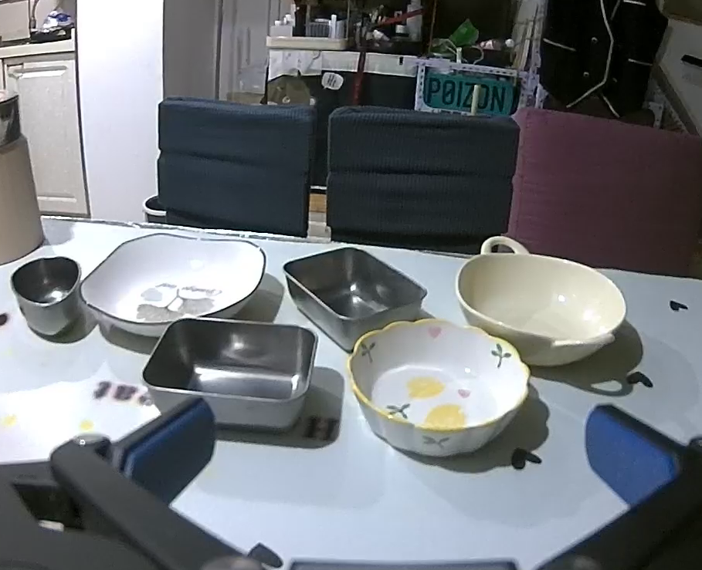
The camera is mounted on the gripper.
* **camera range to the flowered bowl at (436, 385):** 19.4 inches
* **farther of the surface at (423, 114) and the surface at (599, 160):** the surface at (599, 160)
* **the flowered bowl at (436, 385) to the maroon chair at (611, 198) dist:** 65.0 inches
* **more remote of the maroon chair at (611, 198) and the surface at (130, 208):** the surface at (130, 208)
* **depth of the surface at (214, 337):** 19.9 inches
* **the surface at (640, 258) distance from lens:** 77.1 inches
